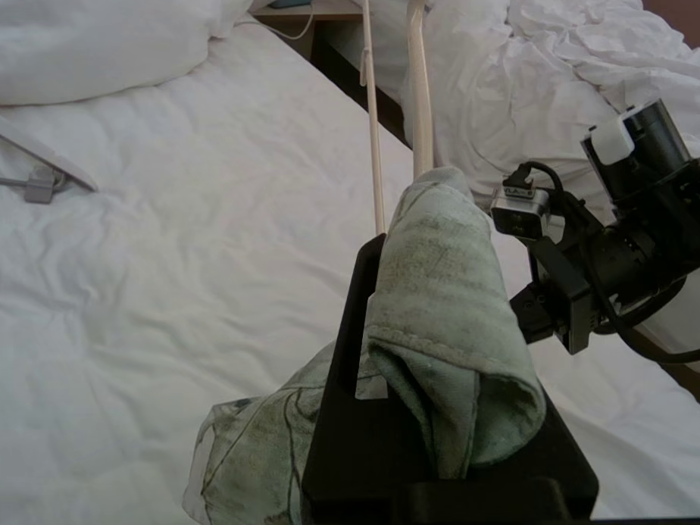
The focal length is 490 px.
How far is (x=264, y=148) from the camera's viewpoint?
0.779m

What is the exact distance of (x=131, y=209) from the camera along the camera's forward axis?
0.636 metres

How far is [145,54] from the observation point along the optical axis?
84.5 cm

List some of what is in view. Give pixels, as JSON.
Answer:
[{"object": "fabric", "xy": [447, 327]}]

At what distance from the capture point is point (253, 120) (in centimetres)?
83.8

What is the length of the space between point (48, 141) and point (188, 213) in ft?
0.883

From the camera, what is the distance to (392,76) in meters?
1.519

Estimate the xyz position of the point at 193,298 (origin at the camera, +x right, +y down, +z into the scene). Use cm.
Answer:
(-16.7, 3.8, 53.1)

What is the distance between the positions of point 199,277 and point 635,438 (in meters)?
0.496

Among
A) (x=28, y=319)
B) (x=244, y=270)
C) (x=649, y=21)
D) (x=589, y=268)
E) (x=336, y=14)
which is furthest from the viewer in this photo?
(x=336, y=14)

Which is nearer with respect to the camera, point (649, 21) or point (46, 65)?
point (46, 65)

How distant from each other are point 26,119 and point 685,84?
1179 millimetres

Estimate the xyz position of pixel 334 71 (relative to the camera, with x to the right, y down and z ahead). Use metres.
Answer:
(-0.055, -0.678, 1.766)

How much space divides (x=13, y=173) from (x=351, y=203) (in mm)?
460

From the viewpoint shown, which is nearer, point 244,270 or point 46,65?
point 244,270

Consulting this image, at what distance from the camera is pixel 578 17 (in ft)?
3.966

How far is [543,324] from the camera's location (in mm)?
336

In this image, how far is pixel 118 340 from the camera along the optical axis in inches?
18.94
